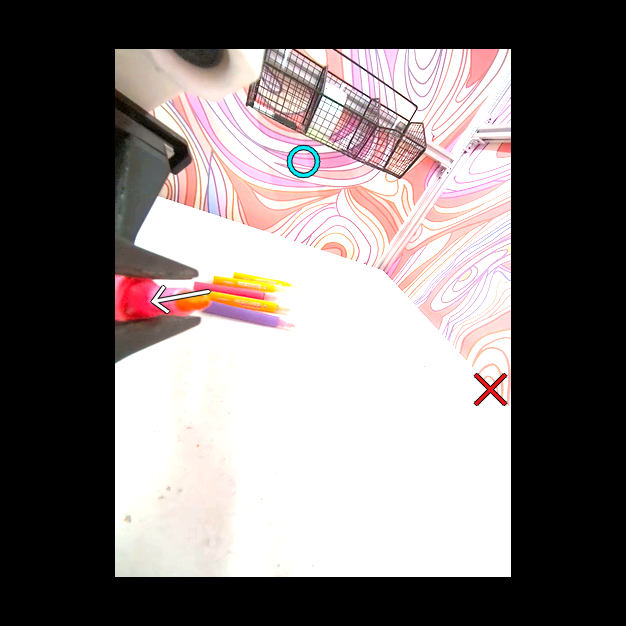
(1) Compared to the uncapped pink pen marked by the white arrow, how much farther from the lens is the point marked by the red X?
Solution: Something like 34.9 centimetres.
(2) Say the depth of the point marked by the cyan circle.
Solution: 58.2 centimetres, roughly.
